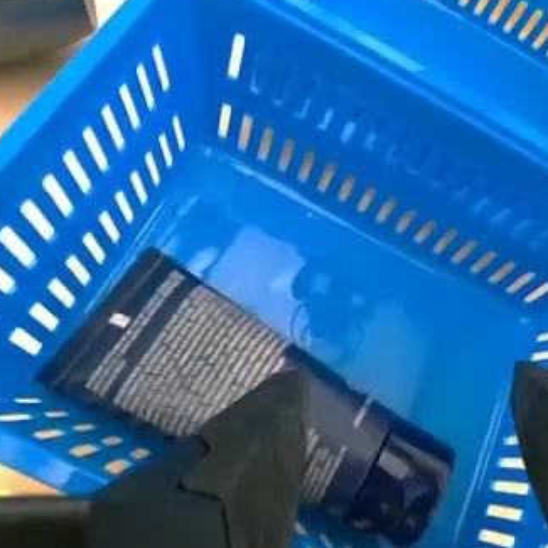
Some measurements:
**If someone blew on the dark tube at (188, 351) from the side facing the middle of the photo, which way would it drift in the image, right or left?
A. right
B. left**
B

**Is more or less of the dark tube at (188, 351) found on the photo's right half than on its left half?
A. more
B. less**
B

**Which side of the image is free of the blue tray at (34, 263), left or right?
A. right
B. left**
A

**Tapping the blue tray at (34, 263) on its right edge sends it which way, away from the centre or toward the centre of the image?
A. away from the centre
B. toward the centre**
A

